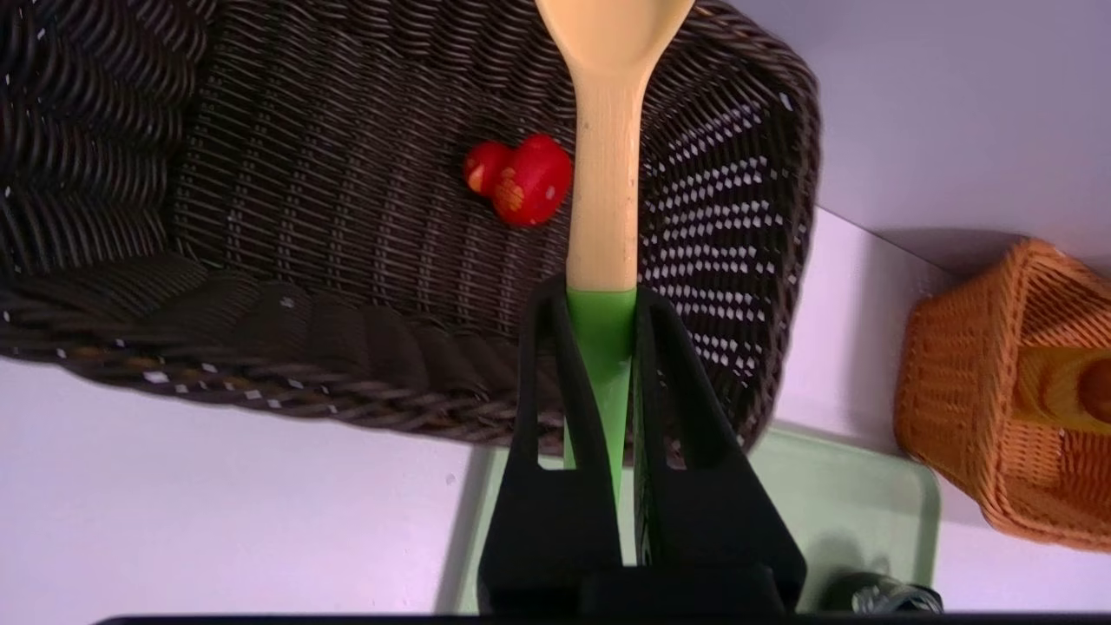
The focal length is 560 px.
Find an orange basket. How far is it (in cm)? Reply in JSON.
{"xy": [1028, 467], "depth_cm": 51.1}
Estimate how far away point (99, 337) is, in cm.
15.3
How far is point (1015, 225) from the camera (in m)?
0.38
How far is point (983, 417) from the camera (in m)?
0.36
